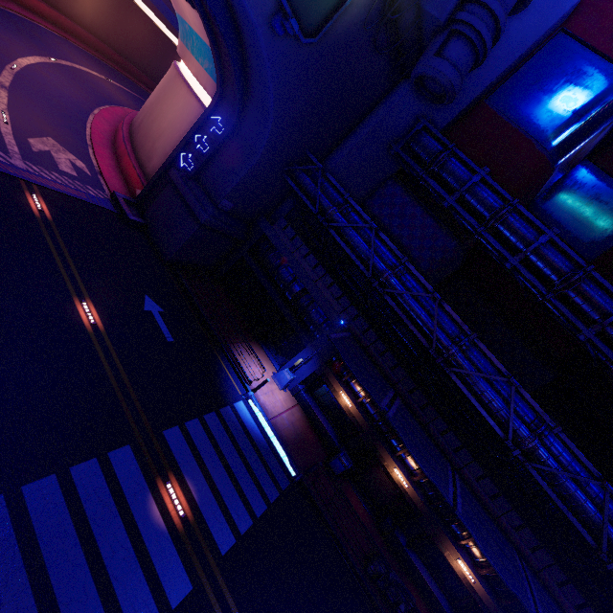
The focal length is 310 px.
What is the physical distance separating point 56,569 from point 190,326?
35.8 feet

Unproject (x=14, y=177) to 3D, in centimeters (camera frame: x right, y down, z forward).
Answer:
(-1341, -592, 1409)

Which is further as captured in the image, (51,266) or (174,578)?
(51,266)

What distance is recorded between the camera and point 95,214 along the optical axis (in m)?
16.9

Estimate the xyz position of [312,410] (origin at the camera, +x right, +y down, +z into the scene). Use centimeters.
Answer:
(39, 650, 1917)

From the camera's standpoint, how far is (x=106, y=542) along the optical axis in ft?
26.2

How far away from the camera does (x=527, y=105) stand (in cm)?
1914

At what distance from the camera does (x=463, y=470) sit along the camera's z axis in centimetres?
1569

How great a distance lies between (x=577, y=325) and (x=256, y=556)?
59.8ft

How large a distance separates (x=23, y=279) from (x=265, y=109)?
13.0m

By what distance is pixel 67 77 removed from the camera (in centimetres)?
2684

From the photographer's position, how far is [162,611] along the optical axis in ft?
26.0

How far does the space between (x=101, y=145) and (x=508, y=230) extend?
28.3 meters

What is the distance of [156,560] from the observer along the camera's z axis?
28.0 feet

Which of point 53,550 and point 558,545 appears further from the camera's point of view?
point 558,545

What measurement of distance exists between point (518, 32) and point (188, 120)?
20.7 metres

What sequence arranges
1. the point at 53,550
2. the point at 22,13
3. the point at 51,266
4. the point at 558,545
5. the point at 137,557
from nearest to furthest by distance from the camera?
the point at 53,550
the point at 137,557
the point at 51,266
the point at 558,545
the point at 22,13

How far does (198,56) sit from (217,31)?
7.50 meters

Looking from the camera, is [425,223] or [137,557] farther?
[425,223]

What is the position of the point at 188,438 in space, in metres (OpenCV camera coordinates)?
(-4.61, 5.13, 11.94)

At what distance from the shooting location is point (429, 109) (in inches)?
763

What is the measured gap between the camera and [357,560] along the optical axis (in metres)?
14.3

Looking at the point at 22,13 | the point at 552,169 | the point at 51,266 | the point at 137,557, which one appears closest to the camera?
the point at 137,557
